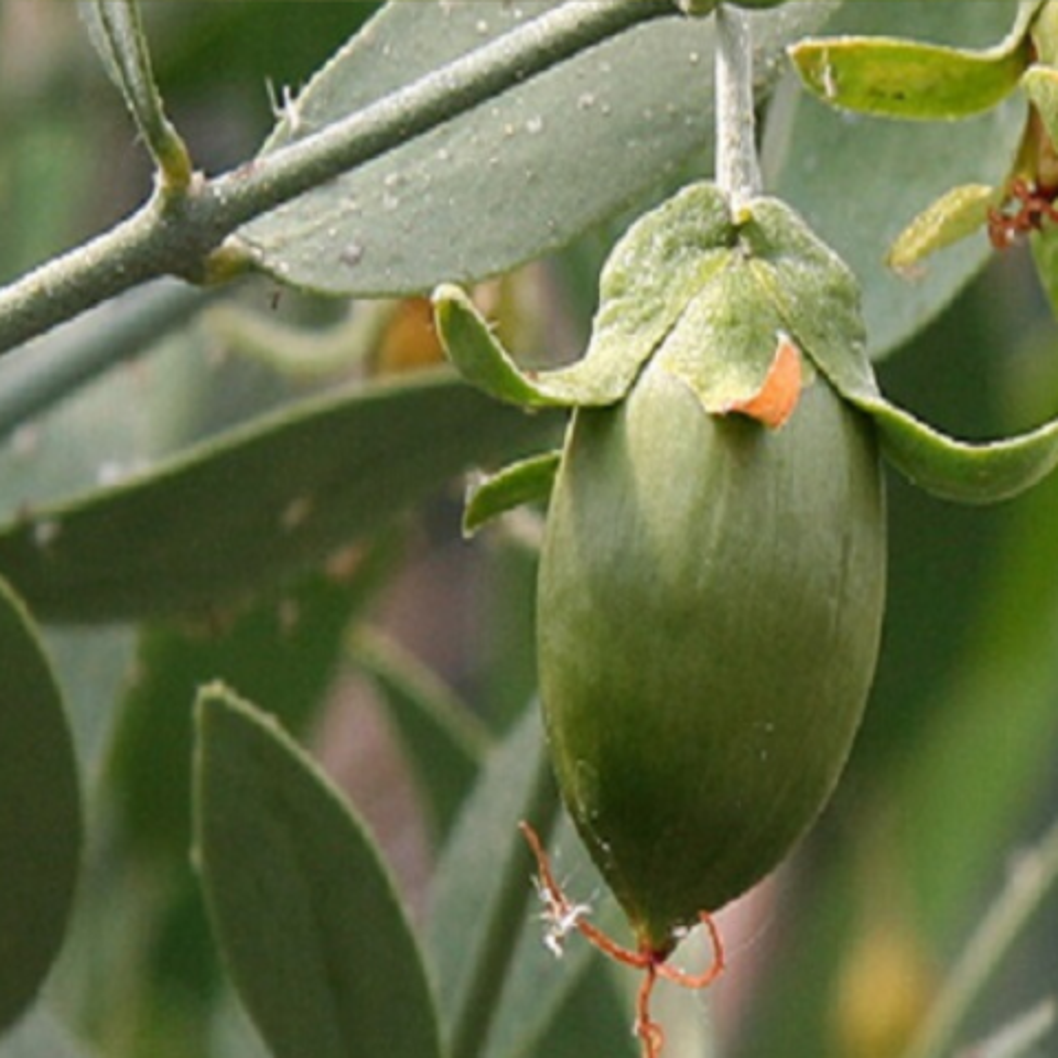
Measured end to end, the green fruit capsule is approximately 2 cm.
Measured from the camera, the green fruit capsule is 13 cm away.
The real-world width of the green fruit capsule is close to 1 cm.
